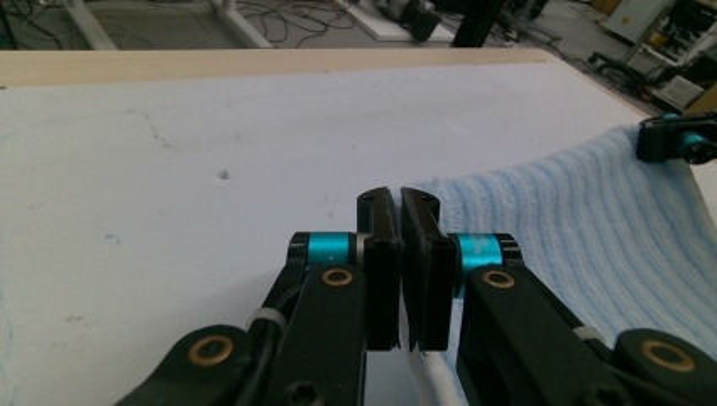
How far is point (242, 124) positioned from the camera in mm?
225

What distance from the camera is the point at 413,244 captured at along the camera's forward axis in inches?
3.29

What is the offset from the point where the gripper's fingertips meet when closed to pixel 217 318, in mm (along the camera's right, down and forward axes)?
(-63, 37, 26)

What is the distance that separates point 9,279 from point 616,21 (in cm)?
461.3

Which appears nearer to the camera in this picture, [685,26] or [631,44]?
[685,26]

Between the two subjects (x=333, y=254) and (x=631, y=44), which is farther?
(x=631, y=44)

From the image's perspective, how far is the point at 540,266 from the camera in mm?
195

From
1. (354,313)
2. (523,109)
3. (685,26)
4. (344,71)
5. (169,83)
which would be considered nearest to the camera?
(354,313)

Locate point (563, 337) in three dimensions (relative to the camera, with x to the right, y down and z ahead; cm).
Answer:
(3.1, 2.0, 5.5)

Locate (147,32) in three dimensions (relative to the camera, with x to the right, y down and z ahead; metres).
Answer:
(-0.864, -0.698, 1.492)

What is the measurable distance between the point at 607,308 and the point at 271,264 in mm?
173

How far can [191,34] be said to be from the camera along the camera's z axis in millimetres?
1581

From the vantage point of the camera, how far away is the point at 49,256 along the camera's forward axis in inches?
5.44

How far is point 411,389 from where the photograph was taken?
5.59 inches

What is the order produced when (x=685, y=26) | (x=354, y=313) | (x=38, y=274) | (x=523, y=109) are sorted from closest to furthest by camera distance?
1. (x=354, y=313)
2. (x=38, y=274)
3. (x=523, y=109)
4. (x=685, y=26)

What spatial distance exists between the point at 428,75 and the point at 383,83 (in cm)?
6.6

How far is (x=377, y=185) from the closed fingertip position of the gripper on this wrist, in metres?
0.109

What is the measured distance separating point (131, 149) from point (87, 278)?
0.075 m

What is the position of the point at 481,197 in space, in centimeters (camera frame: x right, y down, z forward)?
(6.2, -0.3, 18.7)

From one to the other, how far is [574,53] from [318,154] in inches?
136.93

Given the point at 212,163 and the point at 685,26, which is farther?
the point at 685,26

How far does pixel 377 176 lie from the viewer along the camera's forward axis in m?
0.227

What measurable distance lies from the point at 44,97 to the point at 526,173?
26.4 centimetres

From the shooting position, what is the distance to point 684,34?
304.8 cm

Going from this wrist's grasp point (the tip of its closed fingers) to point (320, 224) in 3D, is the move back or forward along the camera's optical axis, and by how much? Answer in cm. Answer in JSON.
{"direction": "forward", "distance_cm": 7.3}

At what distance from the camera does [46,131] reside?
0.179 m

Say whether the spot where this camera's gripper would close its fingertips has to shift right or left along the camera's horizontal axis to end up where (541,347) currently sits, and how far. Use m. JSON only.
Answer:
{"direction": "right", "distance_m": 0.017}
